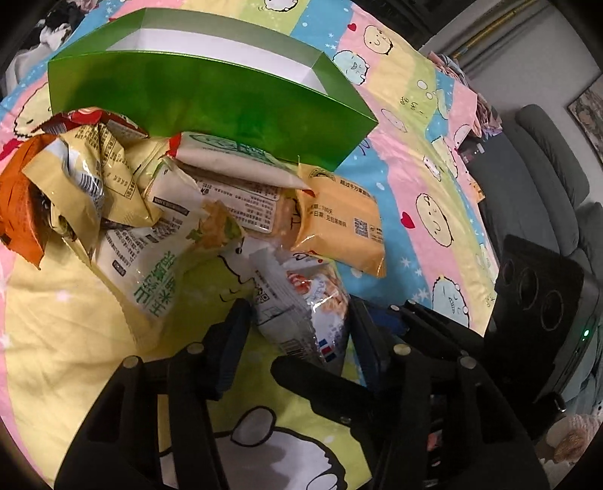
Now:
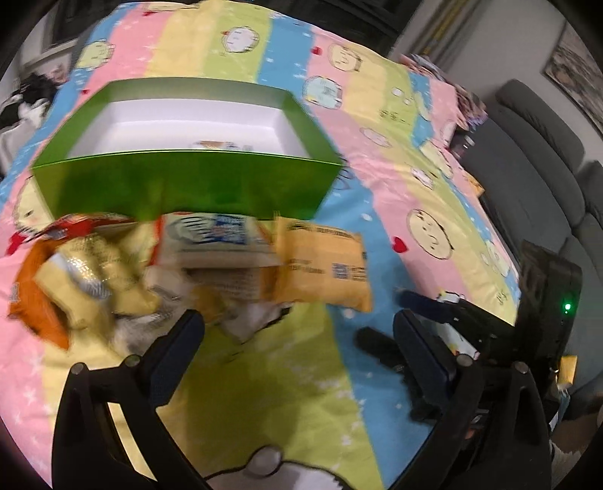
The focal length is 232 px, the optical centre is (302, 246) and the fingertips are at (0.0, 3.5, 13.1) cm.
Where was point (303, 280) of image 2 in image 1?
[324, 228]
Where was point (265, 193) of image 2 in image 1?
[291, 135]
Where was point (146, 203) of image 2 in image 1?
[163, 118]
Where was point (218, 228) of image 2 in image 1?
[240, 147]
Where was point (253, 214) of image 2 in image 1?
[275, 154]
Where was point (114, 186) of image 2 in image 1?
[131, 95]
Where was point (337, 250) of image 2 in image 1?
[359, 206]
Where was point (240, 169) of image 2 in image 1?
[270, 102]
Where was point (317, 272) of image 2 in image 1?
[339, 223]
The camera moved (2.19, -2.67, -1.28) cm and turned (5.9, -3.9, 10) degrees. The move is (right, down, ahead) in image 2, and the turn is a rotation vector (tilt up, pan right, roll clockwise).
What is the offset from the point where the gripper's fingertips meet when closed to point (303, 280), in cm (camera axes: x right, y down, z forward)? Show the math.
Same point in image 1: (324, 228)
Lens distortion: small
Without the rotation = (324, 228) rotated by (-5.9, 3.9, -10) degrees = (338, 247)
Shift in x = 338 - 303 = 35 px
Pixels from centre = 338 - 302 = 36 px
Depth = (focal length * move right - pixels from centre * move ahead) / shift = (232 * 2.19 - 36 * (-1.28)) / 35 = (508.08 - (-46.08)) / 35 = 554.16 / 35 = 15.8 cm
Right of the camera = (x - centre x) * depth / focal length = (303 - 302) * 15.8 / 232 = 0.1 cm
Down from the camera = (y - centre y) * depth / focal length = (280 - 246) * 15.8 / 232 = 2.3 cm
Offset = (right, down, depth) - fingertips = (0.1, 2.3, 15.8) - (0.0, 3.5, 13.1) = (0.1, -1.2, 2.7) cm
Is that point where the fingertips would close? no
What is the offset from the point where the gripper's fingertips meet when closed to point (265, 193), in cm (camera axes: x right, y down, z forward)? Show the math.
Same point in image 1: (291, 135)
Lens distortion: too large to triangulate
Depth ~ 18.3 cm
Right of the camera = (x - centre x) * depth / focal length = (265 - 302) * 18.3 / 232 = -2.9 cm
Down from the camera = (y - centre y) * depth / focal length = (193 - 246) * 18.3 / 232 = -4.2 cm
Offset = (right, down, depth) - fingertips = (-2.9, -4.2, 18.3) - (0.0, 3.5, 13.1) = (-2.9, -7.7, 5.2) cm
Is that point where the fingertips would close? no
